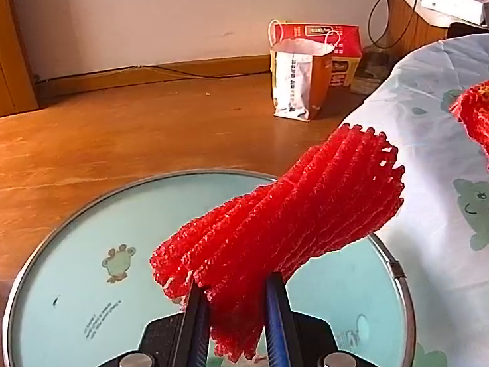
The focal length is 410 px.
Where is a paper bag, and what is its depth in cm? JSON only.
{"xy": [300, 65], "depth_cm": 133.6}
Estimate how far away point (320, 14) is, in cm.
164.1
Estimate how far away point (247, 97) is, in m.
1.62
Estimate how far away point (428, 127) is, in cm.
30.1
